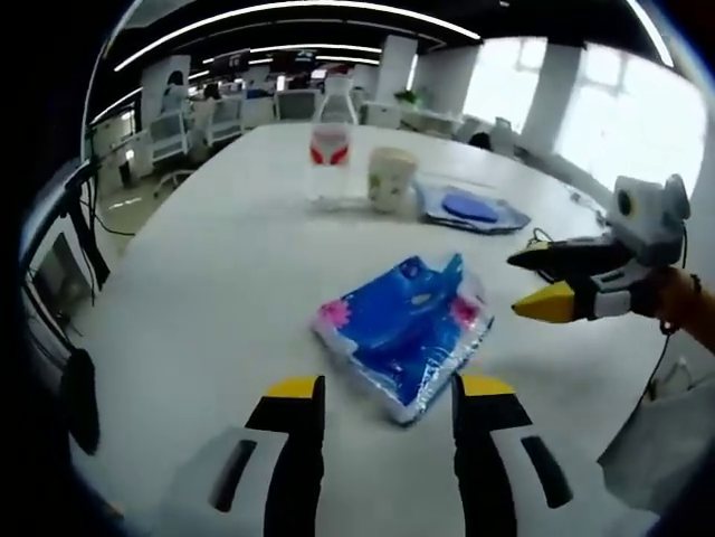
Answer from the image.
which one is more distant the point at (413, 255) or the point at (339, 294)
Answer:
point at (413, 255)
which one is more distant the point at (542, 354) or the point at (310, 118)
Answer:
point at (310, 118)
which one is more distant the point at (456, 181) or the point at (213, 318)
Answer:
point at (456, 181)
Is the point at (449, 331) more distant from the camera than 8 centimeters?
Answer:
yes
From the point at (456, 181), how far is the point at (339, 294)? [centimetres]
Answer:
42.6
